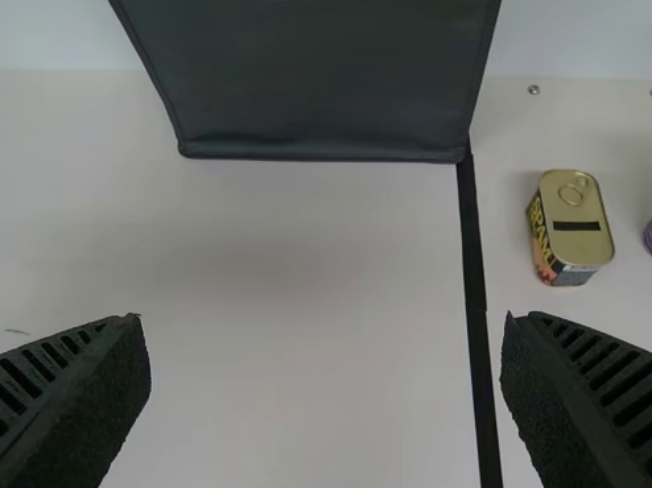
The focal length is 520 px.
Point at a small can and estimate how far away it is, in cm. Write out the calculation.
Location: (568, 222)
Endpoints: (559, 170), (578, 283)
Span in the image = √((578 − 559)² + (283 − 170)²) = 115 px
Actual span ≈ 10.9 cm
Depth = focal length × actual span ÷ span in the image = 520 × 10.9 ÷ 115 = 49.3 cm
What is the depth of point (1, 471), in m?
0.069
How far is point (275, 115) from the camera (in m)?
0.492
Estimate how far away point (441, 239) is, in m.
0.501
